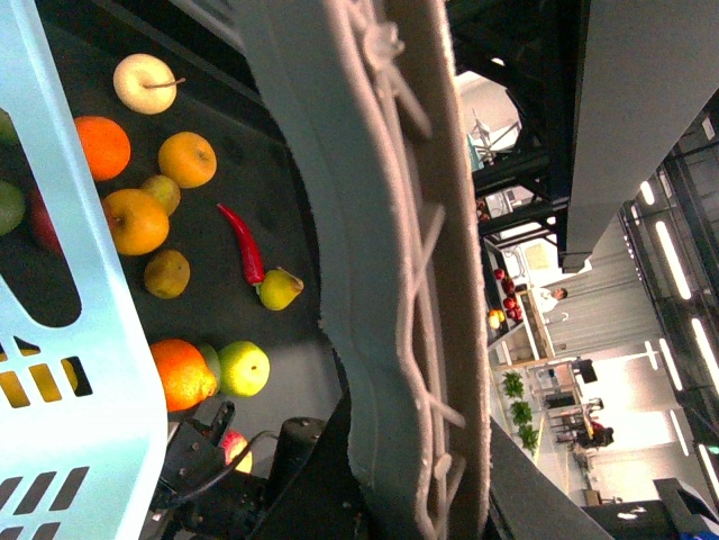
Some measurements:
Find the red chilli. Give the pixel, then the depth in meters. (244, 241), 0.766m
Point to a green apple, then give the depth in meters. (244, 367), 0.624m
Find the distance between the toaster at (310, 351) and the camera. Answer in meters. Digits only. No toaster in this image
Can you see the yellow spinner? No
